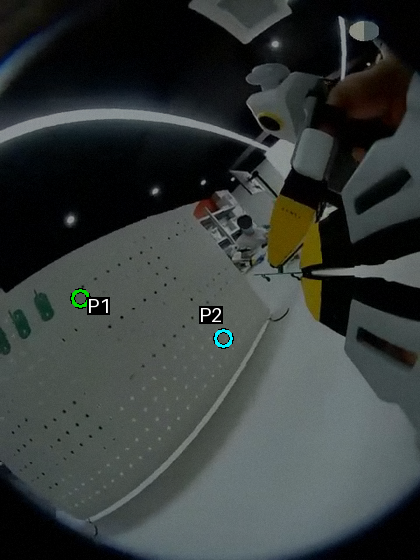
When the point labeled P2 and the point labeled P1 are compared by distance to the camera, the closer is the point labeled P1.
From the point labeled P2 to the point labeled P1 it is 27.3 cm.
